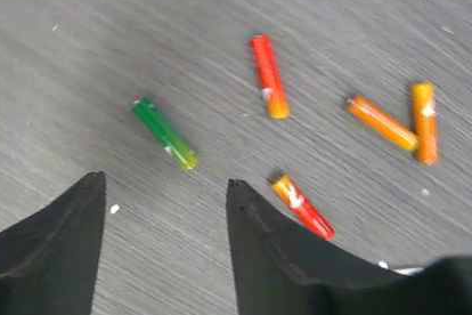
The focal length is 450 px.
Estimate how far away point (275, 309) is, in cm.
7.9
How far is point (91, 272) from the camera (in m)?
0.126
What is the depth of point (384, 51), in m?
0.242
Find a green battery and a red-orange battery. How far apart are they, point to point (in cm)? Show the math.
Green battery: pixel (149, 114), depth ≈ 22.3 cm
Red-orange battery: pixel (260, 45), depth ≈ 22.4 cm
Difference in the image plane ≈ 6.6 cm
Depth difference = 22.4 - 22.3 = 0.1 cm
Straight-line distance = sqrt(difference in the image plane^2 + depth difference^2) = sqrt(6.6^2 + 0.1^2) = 6.6 cm
